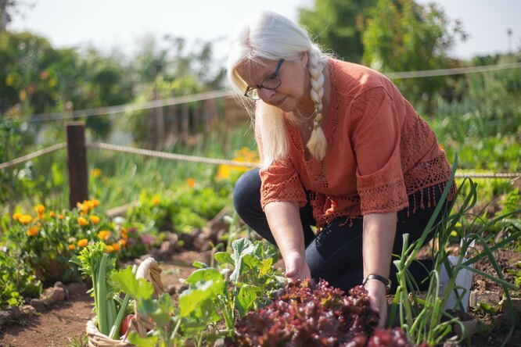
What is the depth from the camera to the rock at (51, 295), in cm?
270.1
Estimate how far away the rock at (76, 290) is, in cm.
283.4
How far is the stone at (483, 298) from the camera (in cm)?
211.7
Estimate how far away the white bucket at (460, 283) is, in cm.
204.5
